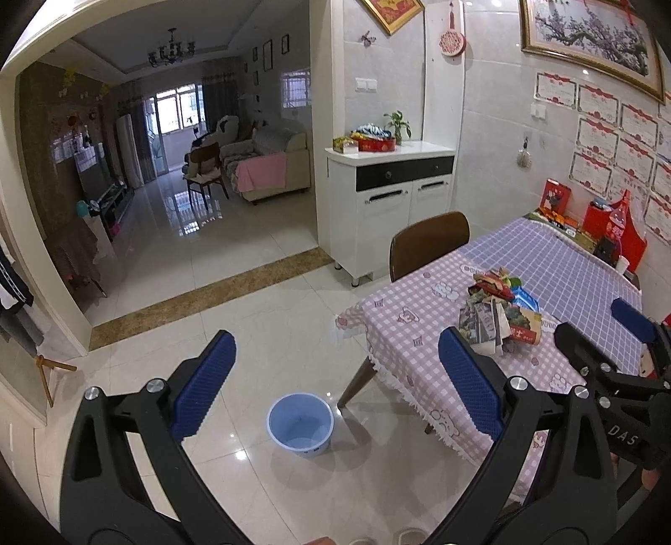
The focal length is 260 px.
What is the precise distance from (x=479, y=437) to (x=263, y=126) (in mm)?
4767

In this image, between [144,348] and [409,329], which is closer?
[409,329]

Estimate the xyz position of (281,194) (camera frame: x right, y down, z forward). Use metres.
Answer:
(-0.709, -0.818, 3.160)

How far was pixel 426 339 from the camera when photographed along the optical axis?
54.1 centimetres

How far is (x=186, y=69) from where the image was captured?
3680 millimetres

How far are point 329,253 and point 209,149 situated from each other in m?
2.115

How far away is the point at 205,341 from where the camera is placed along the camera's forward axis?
1353 millimetres

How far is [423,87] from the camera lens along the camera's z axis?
156.8 centimetres

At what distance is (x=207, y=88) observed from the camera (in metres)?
4.194

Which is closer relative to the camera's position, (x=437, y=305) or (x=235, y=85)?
(x=437, y=305)

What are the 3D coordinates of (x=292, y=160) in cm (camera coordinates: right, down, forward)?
(-51.1, -113.3, 278.3)

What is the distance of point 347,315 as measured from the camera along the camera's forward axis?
2.360 feet

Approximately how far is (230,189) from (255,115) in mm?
1896

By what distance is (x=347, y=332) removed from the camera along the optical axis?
2.465 feet

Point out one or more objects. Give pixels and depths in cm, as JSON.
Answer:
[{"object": "trash", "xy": [498, 310], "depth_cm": 48.8}, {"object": "blue bucket", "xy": [300, 423], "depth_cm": 94.6}, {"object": "tablecloth", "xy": [402, 318], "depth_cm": 59.7}, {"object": "grey printed wrapper", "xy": [482, 324], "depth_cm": 48.7}]

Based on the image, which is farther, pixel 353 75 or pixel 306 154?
pixel 306 154

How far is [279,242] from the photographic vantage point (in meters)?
2.254

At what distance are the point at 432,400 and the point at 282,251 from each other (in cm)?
185.7
